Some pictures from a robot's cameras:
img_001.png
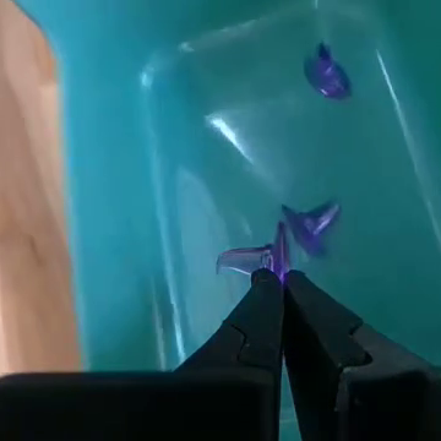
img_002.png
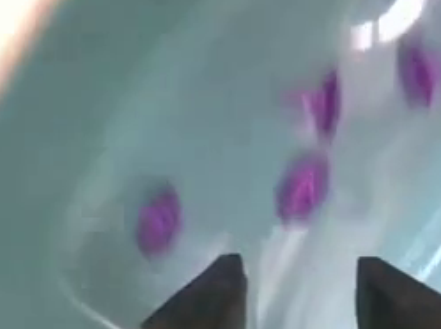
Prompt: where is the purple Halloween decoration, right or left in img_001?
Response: right

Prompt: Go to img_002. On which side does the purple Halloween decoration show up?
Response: right

